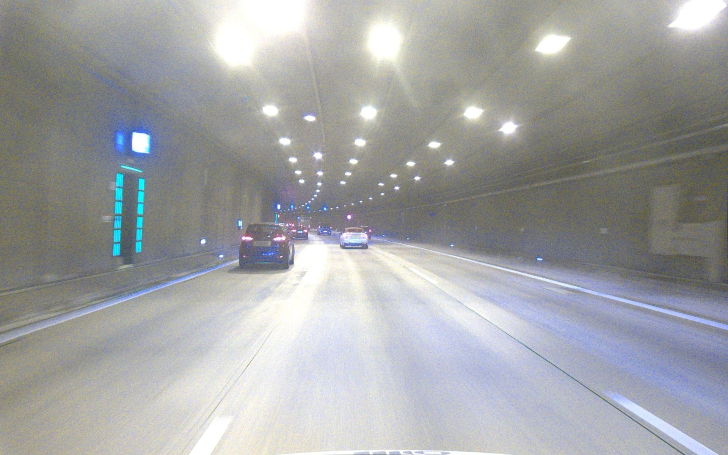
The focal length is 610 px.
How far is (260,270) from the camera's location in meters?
21.1

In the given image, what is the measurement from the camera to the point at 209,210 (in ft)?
92.1

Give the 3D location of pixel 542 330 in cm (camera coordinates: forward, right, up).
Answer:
(931, 262, -155)

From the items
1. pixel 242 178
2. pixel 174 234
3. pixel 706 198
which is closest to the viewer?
pixel 706 198

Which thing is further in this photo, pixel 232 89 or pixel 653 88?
pixel 232 89

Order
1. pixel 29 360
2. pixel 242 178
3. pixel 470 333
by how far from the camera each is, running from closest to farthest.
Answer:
1. pixel 29 360
2. pixel 470 333
3. pixel 242 178

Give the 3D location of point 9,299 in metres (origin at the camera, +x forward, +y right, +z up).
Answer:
(10.98, -6.47, -1.29)

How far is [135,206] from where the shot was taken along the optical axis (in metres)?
18.0

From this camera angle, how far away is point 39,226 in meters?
12.2

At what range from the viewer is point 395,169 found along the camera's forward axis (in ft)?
130

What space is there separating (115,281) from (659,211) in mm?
16167

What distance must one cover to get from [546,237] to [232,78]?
19.3m

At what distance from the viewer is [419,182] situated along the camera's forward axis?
49152mm

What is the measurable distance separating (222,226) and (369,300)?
2025cm

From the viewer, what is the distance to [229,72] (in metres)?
14.5

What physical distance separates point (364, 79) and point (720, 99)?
9.21 meters

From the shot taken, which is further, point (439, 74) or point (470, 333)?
point (439, 74)

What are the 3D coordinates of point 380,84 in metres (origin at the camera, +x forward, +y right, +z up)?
(16.21, 0.29, 3.51)

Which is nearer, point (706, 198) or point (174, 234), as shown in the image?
point (706, 198)

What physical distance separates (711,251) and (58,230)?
1634cm

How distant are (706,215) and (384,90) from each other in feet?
31.1

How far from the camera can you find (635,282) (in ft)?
58.1

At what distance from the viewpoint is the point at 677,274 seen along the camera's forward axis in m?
18.3
